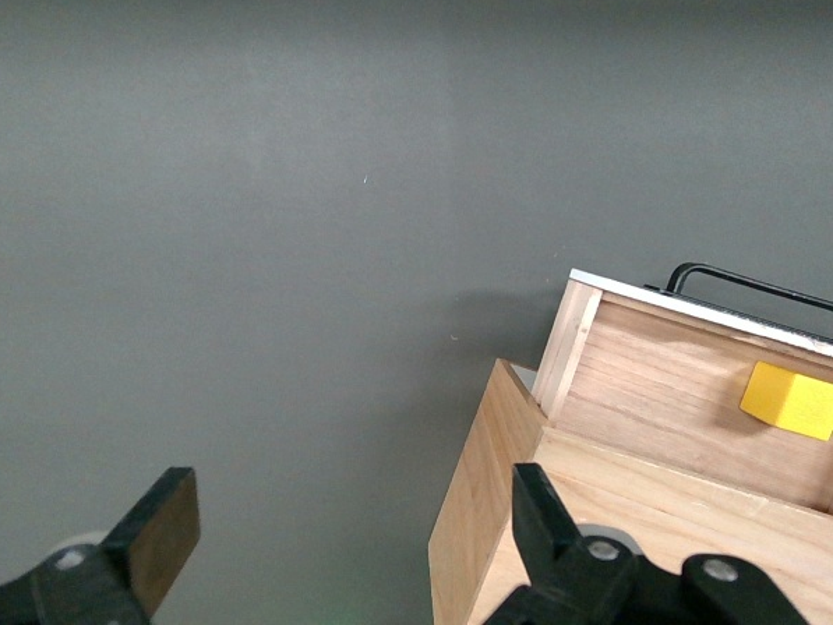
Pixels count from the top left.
(1) left/right + up/down from the gripper's centerline to the black bar handle
Measure in m.
Solution: 0.266 right / 0.060 up
(2) How far to go forward till I'm level with the black bar handle (m)? Number only.
Solution: 0.300
